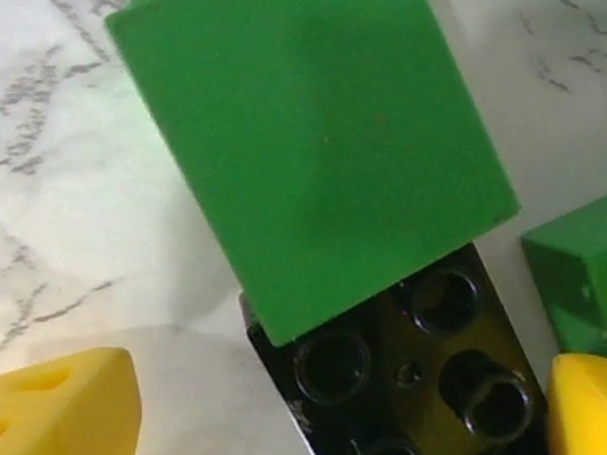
**Question:** I need to know which is nearer the camera, the black brick at <412, 392> or the abutting green brick at <312, 117>. Reply in plain English.
**Answer:** The abutting green brick, it seems.

**Question:** I need to know which is nearer the camera, point <486, 444> or point <359, 182>. Reply in plain English.
**Answer:** Point <359, 182>, it seems.

**Question:** I need to know which is nearer the camera, point <222, 30> or point <372, 375>. Reply in plain English.
**Answer:** Point <222, 30>, it seems.

**Question:** Distance from the abutting green brick at <312, 117> to the black brick at <412, 392>? Answer in cm. Reply in plain English.
**Answer:** About 4.2 centimeters.

